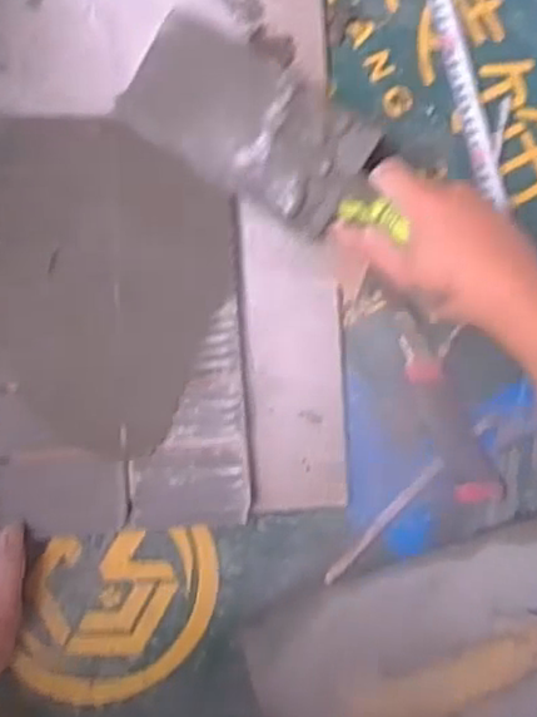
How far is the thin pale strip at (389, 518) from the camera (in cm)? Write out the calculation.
Endpoints: (442, 461), (324, 581)
Physical span: about 13.5 cm
Apparent span = sqrt((442 - 324)^2 + (581 - 461)^2) = 168 px
Focal length: about 820 px
Depth = focal length * physical span / apparent span = 820 * 13.5 / 168 = 65.9 cm
